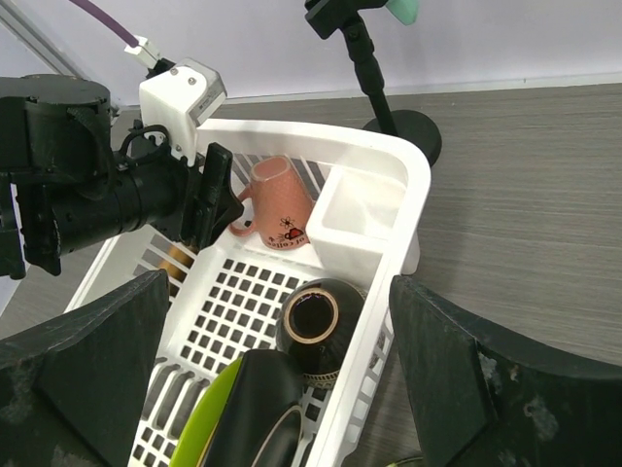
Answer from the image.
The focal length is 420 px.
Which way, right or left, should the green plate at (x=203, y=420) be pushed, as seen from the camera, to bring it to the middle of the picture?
right
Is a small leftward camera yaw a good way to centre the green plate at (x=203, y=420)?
yes
